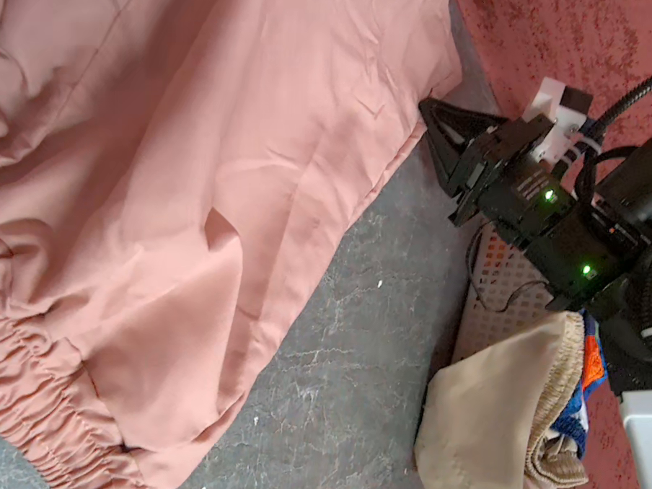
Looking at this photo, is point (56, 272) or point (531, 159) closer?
point (56, 272)

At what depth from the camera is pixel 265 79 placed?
0.290 metres

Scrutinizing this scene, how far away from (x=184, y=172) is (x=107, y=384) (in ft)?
0.326

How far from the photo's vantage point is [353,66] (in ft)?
1.189

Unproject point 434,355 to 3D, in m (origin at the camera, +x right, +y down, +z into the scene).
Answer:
(0.122, 0.125, 0.597)

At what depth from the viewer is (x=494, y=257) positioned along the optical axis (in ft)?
2.105

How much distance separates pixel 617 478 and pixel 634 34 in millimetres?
571

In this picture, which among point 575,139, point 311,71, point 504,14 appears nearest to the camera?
point 311,71

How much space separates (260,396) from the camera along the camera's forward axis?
34.3cm

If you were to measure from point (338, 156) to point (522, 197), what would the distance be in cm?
15.5

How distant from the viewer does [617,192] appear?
1.256 ft

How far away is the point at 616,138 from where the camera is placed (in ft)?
2.348

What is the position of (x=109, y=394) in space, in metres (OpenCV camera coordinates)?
(-0.103, 0.067, 0.214)

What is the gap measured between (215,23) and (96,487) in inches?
8.50

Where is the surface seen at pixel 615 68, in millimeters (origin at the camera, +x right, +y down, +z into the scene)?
(311, -179, 600)

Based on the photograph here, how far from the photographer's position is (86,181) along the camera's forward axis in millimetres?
196

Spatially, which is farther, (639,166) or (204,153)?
(639,166)

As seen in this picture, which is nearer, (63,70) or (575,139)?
(63,70)

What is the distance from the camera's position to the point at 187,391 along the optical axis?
0.757 feet

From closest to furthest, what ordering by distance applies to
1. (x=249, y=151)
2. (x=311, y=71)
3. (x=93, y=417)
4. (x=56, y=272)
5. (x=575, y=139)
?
(x=56, y=272)
(x=93, y=417)
(x=249, y=151)
(x=311, y=71)
(x=575, y=139)

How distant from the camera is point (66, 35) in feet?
0.623

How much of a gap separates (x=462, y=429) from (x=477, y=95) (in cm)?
35.3

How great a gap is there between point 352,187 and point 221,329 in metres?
0.169
